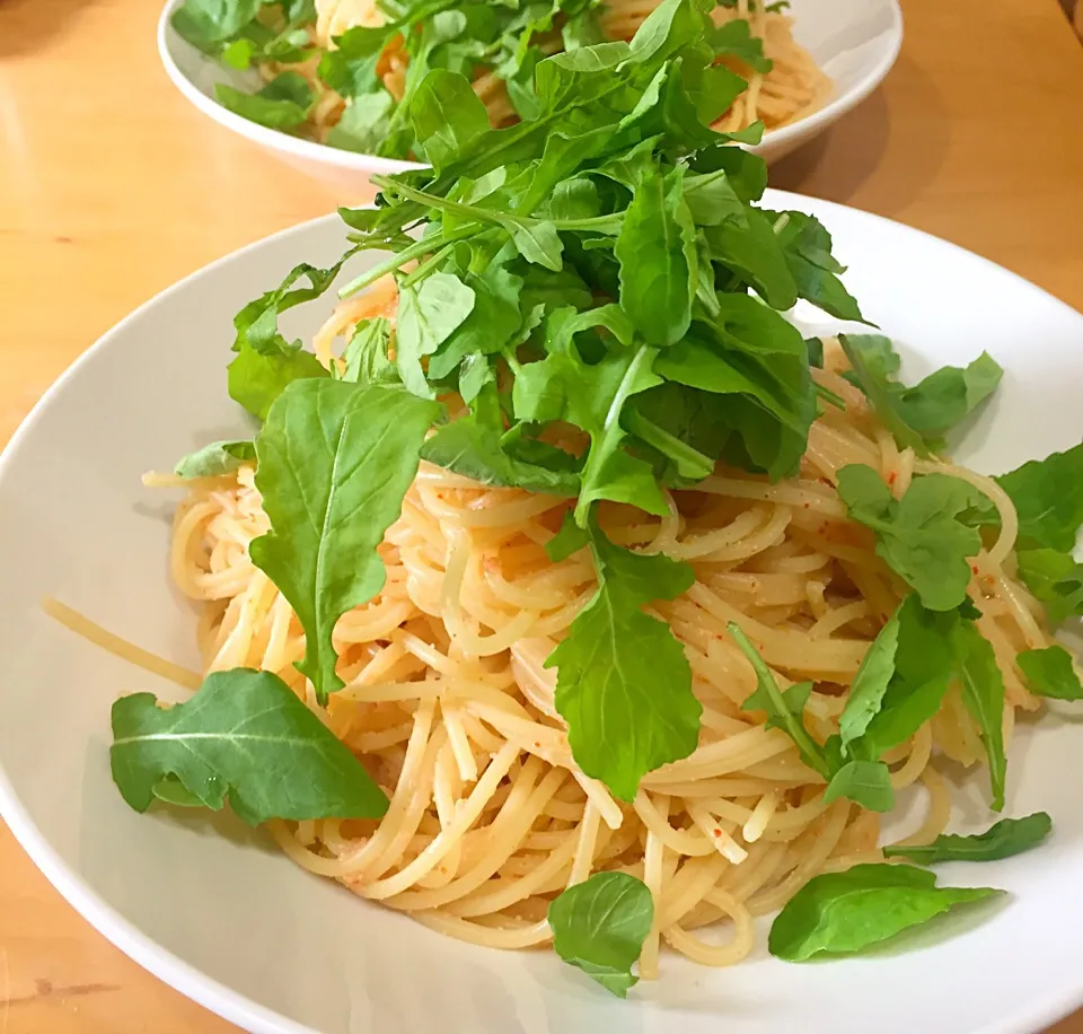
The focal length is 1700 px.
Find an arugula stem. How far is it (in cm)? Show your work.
Position in the image: (777, 698)
Opposite edges: (731, 621), (827, 777)
Size in pixels = √((827 − 731)² + (777 − 621)²) = 183 px
Actual size ≈ 3.3 cm
Depth = focal length × actual size / size in pixels = 1700 × 3.3 / 183 = 30.7 cm
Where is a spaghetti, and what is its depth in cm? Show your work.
Position in the image: (503, 710)
Opposite edges: (212, 669), (1045, 642)
Size in pixels = √((1045 − 212)² + (669 − 642)²) = 833 px
Actual size ≈ 15.6 cm
Depth = focal length × actual size / size in pixels = 1700 × 15.6 / 833 = 31.8 cm
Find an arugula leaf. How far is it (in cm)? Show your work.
Position in the image: (333, 499)
Opposite edges: (317, 698), (353, 386)
Size in pixels = √((353 − 317)² + (698 − 386)²) = 314 px
Actual size ≈ 5.4 cm
Depth = focal length × actual size / size in pixels = 1700 × 5.4 / 314 = 29.2 cm
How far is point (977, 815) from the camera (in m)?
0.32
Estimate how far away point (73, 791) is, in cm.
29.2
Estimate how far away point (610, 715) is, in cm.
28.7
